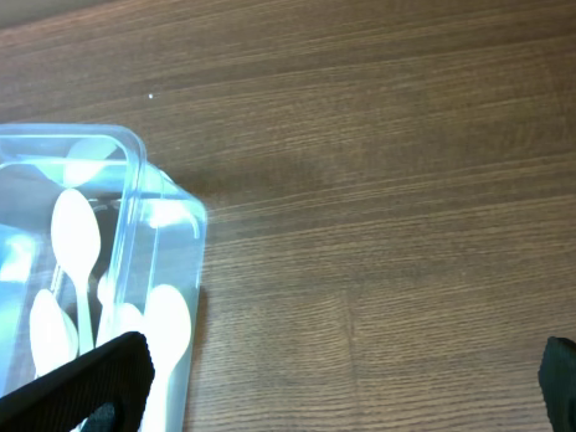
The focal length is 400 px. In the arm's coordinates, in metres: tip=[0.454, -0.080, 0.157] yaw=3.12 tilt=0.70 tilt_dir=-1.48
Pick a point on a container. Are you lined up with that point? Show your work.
Container: pixel (19, 163)
Going straight down, the gripper lands at: (370, 331)
Offset right in the picture ≈ -0.212 m
Offset up in the picture ≈ 0.096 m
Picture right, in the arm's axes = (cos(yaw), sin(yaw)) = (cos(3.12), sin(3.12)) = (-1.000, 0.022)
Picture up, in the arm's axes = (-sin(yaw), cos(yaw)) = (-0.022, -1.000)
Move = offset right × picture right + offset up × picture up = -0.212 × (-1.000, 0.022) + 0.096 × (-0.022, -1.000) = (0.210, -0.101) m
Target = tip + move = (0.454, -0.080) + (0.210, -0.101) = (0.664, -0.181) m
Length of the move = √(0.210² + (-0.101)²) = 0.233 m
Lined up (within 0.02 m)? 0.233 ≥ 0.02, so no
